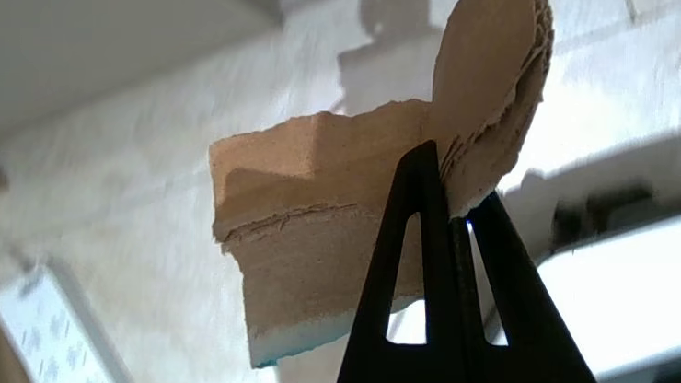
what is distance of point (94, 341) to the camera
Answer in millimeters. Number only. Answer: 765
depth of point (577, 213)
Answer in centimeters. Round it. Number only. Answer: 63
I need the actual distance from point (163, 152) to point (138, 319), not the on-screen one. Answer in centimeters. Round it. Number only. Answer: 21
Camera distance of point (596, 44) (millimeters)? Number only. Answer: 629
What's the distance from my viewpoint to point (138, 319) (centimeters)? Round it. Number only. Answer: 76
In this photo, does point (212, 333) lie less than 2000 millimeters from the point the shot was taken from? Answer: yes
